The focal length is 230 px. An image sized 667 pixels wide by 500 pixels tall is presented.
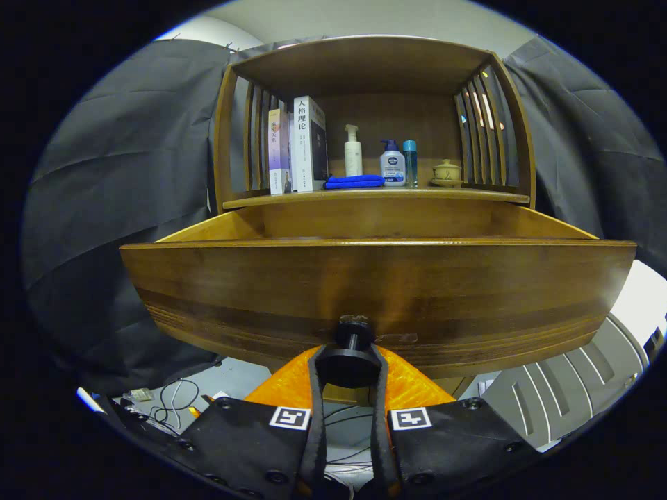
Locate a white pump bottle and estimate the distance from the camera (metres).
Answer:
[353,151], 0.511 metres

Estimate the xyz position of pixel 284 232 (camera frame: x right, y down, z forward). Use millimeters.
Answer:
(-101, -40, 460)

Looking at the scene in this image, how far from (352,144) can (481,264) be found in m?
0.50

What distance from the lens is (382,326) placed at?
14.0 centimetres

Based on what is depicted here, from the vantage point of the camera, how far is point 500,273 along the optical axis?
11.2 cm

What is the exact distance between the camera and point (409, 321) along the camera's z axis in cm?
13.6

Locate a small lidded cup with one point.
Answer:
(447, 172)

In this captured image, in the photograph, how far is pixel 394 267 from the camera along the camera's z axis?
0.404 ft

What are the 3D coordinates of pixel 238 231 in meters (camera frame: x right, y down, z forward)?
(-0.166, -0.038, 0.374)

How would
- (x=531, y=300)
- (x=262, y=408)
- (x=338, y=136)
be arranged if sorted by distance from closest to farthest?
(x=262, y=408) → (x=531, y=300) → (x=338, y=136)

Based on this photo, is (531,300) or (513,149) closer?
(531,300)

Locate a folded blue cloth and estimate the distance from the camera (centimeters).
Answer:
[354, 182], 47.6 centimeters

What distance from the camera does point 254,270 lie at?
0.14m

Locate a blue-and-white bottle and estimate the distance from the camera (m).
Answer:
[392,164], 0.491 m

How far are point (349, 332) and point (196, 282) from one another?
0.406ft

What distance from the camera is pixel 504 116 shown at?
68.6 centimetres

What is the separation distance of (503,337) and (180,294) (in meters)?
0.27

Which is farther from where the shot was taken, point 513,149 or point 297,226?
point 513,149

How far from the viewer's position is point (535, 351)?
0.406ft

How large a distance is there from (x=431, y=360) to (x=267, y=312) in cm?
13.0

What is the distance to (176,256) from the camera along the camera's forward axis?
15.0 cm
